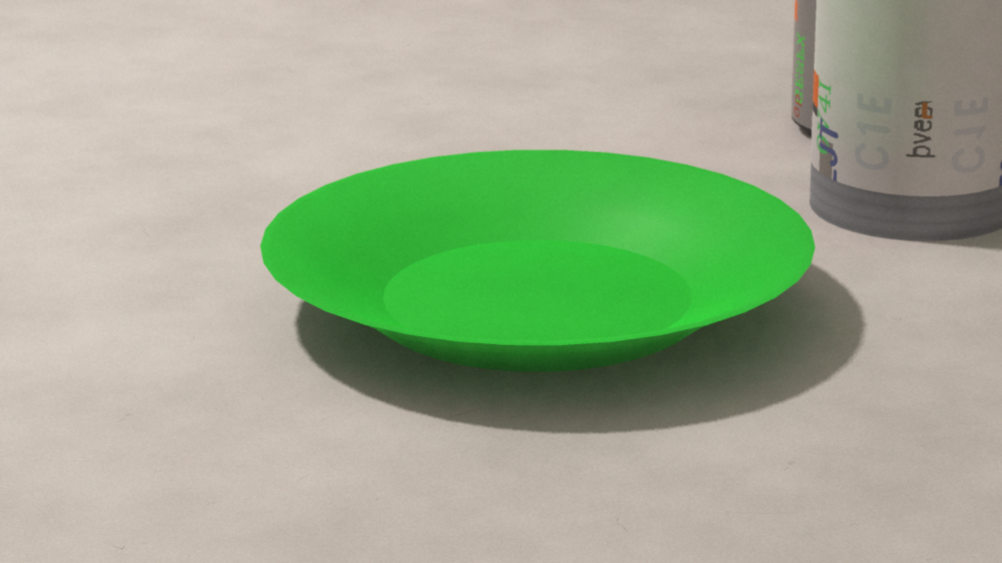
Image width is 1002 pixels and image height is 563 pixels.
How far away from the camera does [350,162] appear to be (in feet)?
3.031

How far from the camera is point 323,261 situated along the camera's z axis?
79.9cm

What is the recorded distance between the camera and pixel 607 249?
833mm

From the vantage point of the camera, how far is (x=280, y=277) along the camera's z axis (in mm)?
764

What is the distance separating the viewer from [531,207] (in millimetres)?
850

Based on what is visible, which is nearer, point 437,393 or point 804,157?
point 437,393

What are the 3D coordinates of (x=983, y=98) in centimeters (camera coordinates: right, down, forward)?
(14.9, -5.7, 83.5)

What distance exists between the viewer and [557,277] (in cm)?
81.2

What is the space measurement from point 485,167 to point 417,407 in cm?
14.6

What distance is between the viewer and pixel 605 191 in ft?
2.795

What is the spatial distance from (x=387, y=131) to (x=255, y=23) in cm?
15.1

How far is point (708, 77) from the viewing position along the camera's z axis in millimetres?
1012

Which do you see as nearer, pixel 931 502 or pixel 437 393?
pixel 931 502

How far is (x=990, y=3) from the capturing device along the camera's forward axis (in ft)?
2.705

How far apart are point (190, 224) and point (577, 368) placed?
171 millimetres

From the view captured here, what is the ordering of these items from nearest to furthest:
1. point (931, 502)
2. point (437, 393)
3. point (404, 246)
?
point (931, 502) → point (437, 393) → point (404, 246)

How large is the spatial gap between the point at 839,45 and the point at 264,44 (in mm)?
291

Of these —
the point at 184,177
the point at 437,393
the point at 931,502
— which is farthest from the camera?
the point at 184,177

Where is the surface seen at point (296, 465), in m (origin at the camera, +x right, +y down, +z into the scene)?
(-0.053, 0.048, 0.700)

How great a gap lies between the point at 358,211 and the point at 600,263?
0.250ft

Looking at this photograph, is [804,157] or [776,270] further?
[804,157]

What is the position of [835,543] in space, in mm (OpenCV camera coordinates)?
(81, 63, 657)

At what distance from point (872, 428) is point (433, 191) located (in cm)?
18.9
